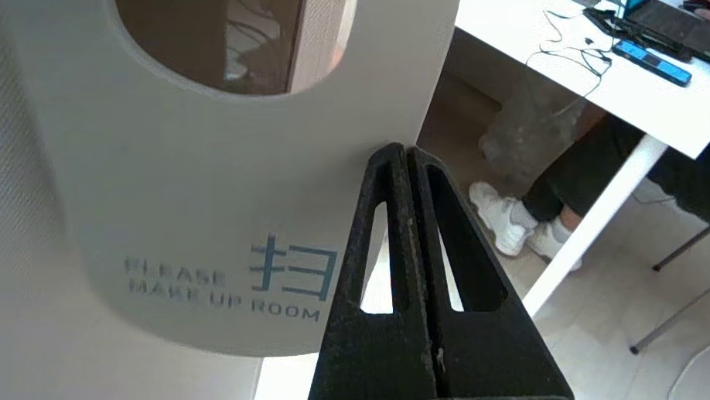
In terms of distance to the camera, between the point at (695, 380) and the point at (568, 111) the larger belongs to the point at (568, 111).
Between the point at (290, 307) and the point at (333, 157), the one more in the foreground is the point at (333, 157).
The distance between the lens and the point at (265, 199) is 15.7cm.
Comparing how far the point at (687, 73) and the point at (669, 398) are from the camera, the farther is the point at (669, 398).
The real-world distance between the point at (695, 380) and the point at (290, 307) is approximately 161.4cm.
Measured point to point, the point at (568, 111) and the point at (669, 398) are 86.6cm apart.
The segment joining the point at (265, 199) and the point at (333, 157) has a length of 2.6cm.
